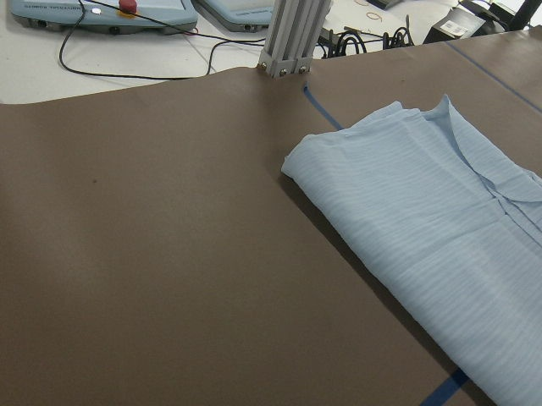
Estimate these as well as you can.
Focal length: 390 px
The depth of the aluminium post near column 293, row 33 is 0.464 meters.
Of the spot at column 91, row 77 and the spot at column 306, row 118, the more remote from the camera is the spot at column 91, row 77.
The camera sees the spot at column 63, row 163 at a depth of 0.336 meters.
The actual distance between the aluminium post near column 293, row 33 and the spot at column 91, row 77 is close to 0.321 meters.
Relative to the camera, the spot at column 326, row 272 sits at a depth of 0.330 meters.
